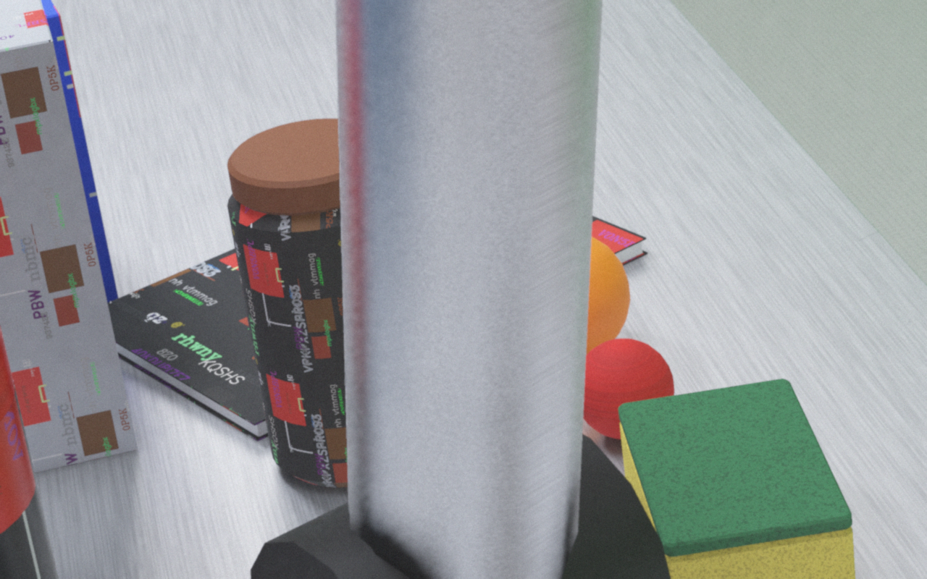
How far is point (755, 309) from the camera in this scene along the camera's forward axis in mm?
1140

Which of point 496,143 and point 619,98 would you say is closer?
point 496,143

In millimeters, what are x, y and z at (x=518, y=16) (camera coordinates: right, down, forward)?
(14, -67, 606)

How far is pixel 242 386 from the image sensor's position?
1113 millimetres

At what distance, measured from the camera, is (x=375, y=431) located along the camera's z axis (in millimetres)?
695

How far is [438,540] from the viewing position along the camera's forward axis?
707mm

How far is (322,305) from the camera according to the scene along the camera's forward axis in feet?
3.267

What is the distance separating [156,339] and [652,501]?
0.326m

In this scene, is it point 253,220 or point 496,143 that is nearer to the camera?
point 496,143

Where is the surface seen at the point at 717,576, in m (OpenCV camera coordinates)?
(0.094, 0.106, 0.908)

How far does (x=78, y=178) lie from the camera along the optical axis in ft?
3.380

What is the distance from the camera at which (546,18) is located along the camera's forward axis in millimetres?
610

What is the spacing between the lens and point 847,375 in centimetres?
107.5

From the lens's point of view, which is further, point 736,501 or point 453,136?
point 736,501

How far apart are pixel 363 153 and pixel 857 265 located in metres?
0.567

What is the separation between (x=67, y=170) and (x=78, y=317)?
6.8 centimetres

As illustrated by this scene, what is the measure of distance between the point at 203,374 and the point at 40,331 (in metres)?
0.098

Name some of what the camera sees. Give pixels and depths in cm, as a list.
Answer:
- sponge (737,485): 93.1 cm
